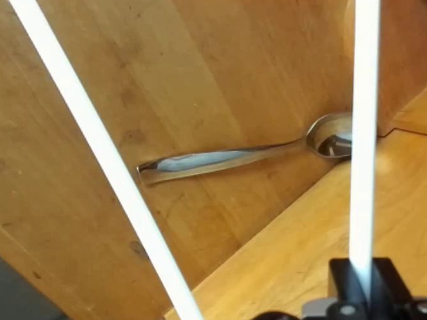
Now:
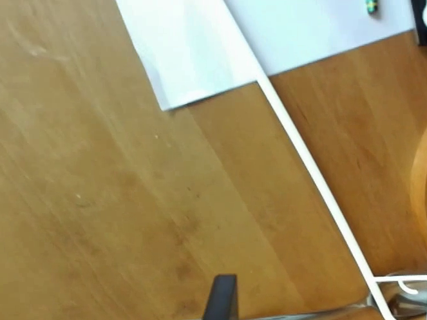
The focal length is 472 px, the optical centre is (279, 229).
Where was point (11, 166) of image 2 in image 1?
out of view
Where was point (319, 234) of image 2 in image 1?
[260, 70]
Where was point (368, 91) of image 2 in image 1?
out of view
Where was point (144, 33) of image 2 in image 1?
out of view
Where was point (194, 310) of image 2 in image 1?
[140, 140]
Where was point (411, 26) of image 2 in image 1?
out of view
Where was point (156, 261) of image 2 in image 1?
[99, 85]
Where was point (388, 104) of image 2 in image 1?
out of view
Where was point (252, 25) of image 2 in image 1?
out of view
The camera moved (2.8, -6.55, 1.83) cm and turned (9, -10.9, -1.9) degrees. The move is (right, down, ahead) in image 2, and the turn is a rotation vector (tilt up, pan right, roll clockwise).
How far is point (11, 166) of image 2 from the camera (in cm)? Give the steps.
Match in image 1: out of view, so can't triangulate
Estimated depth ≈ 26.4 cm
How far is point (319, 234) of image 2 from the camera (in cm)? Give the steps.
Match in image 1: (260, 70)
Lens distortion: small
Corrected for the turn = (260, 70) rotated by (-9, 10.9, 1.9) degrees = (353, 149)
Parallax in y = 149 - 234 = -85 px
Pixels from centre = 149 - 229 = -80 px
Depth = (focal length × move down - pixels from centre × move ahead) / parallax = (472 × (-6.55) - (-80) × 1.83) / (-85) = (-3091.6 - (-146.4)) / (-85) = -2945.2 / (-85) = 34.6 cm
